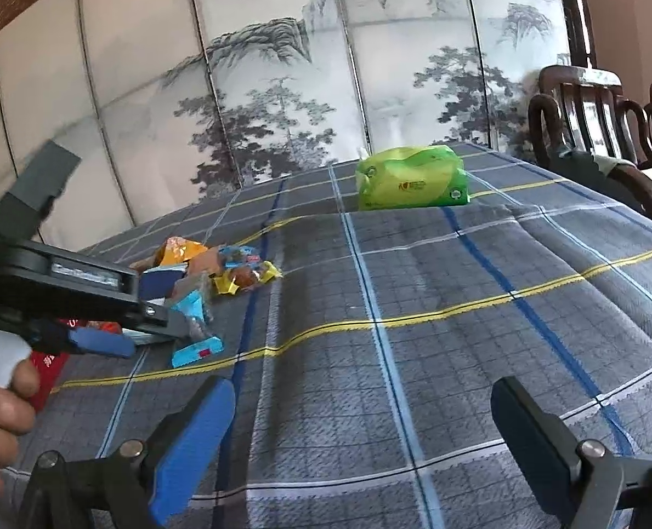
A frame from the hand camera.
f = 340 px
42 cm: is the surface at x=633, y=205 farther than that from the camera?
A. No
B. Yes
B

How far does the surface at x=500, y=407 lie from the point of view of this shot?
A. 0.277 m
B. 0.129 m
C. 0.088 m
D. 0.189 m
C

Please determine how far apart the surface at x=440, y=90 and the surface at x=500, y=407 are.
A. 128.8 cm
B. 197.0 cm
A

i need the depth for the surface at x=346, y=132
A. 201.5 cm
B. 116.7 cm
B

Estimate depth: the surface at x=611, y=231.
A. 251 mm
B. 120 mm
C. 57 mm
A

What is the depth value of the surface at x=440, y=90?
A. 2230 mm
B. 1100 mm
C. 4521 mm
B

